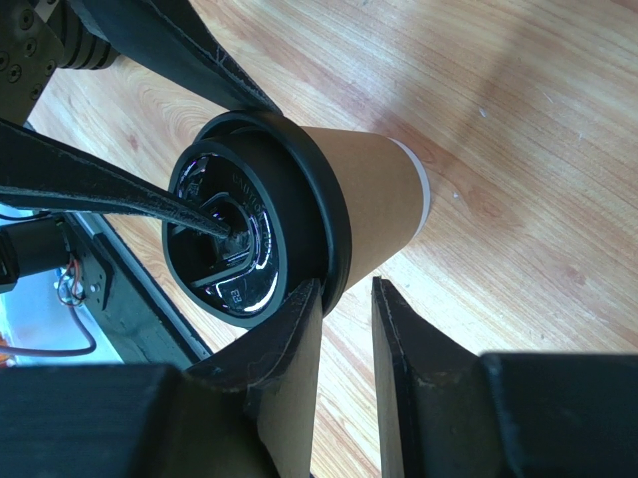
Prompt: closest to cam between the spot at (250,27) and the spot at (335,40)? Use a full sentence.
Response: In the depth comparison of the spot at (250,27) and the spot at (335,40), the closer one is the spot at (335,40).

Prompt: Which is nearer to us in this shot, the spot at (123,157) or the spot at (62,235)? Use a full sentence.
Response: Between the spot at (123,157) and the spot at (62,235), the one closer to the camera is the spot at (123,157).

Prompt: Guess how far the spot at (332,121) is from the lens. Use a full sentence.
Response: The estimated depth of the spot at (332,121) from the camera is 9.6 in.

